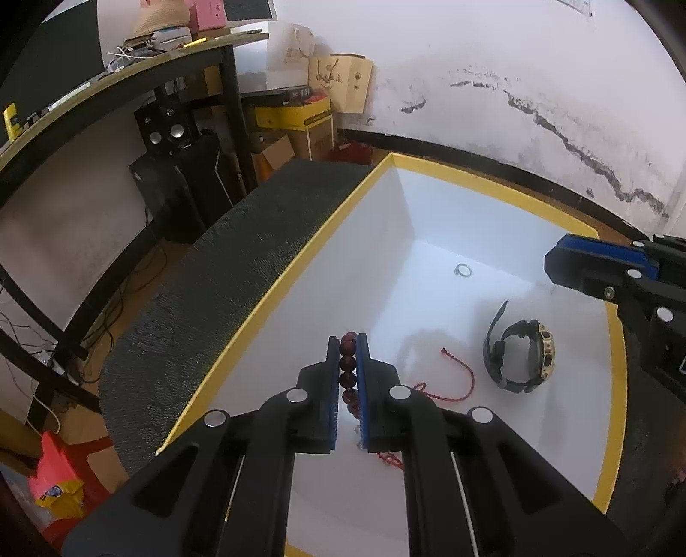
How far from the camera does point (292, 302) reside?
0.539 feet

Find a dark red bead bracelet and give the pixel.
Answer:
(348,364)

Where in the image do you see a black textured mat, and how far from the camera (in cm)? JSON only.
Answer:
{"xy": [206, 291], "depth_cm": 27.1}

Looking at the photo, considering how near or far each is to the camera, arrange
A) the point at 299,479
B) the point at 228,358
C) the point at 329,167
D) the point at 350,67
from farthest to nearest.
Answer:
the point at 350,67, the point at 329,167, the point at 299,479, the point at 228,358

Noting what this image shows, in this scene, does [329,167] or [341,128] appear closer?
[329,167]

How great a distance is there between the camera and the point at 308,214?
35.2cm

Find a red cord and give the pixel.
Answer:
(473, 381)

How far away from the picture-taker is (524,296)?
0.252 m

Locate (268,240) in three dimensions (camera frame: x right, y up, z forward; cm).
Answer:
(-9.5, 4.7, 32.1)

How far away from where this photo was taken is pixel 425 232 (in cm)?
29.8

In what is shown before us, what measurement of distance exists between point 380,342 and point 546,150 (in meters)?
1.565

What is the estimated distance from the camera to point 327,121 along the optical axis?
1133 mm

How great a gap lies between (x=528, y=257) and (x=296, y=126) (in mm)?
1069

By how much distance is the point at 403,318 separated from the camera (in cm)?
24.6

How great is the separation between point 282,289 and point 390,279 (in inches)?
6.02

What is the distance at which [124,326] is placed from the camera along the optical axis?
73.2 centimetres

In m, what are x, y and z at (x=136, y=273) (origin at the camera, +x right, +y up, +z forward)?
(-0.912, 0.017, 0.892)

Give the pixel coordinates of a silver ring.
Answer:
[463, 270]

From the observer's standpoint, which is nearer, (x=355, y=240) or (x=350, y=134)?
(x=355, y=240)

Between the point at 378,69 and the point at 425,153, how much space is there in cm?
57.2

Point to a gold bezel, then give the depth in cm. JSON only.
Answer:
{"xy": [548, 352], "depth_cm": 16.4}

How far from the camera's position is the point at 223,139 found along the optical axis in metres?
0.820
